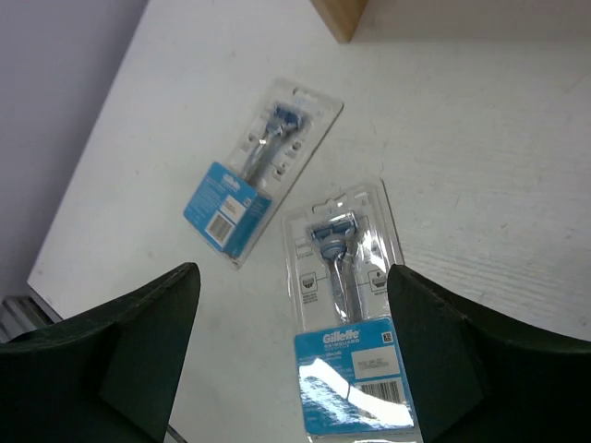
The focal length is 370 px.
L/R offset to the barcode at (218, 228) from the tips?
7.3 cm to the left
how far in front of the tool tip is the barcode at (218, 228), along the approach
15.0 cm
